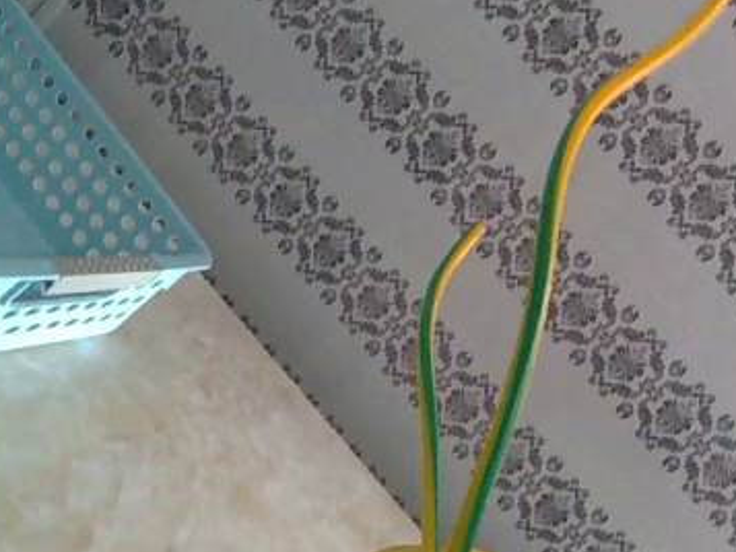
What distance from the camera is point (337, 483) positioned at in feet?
1.950

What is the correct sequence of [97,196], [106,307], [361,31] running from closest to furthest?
[106,307]
[97,196]
[361,31]

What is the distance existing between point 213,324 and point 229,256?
5.46 inches

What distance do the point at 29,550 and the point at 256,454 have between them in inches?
7.98

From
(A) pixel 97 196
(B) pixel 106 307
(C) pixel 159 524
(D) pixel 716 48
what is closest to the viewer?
(C) pixel 159 524

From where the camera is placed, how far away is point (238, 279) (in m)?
0.749

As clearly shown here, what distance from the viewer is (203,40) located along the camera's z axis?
2.414 ft

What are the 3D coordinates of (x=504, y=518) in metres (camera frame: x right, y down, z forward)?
(0.120, 0.213, 0.701)

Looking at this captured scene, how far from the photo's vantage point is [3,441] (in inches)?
15.10

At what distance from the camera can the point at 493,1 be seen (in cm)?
66.4

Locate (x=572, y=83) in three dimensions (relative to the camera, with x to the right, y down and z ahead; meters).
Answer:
(0.166, -0.157, 0.654)

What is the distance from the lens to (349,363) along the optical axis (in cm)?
72.8

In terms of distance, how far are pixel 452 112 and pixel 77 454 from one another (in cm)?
41.3

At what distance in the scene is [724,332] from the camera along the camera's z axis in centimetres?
64.0

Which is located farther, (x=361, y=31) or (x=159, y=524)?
(x=361, y=31)

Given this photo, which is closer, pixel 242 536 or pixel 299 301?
pixel 242 536

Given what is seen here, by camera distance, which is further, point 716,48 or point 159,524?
point 716,48

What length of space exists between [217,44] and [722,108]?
432mm

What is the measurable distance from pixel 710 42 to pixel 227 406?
459 millimetres

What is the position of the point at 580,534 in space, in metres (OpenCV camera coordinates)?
(0.184, 0.224, 0.685)

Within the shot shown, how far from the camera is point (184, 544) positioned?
426 millimetres

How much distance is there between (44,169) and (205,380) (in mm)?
169

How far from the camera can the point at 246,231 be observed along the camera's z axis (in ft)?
2.435
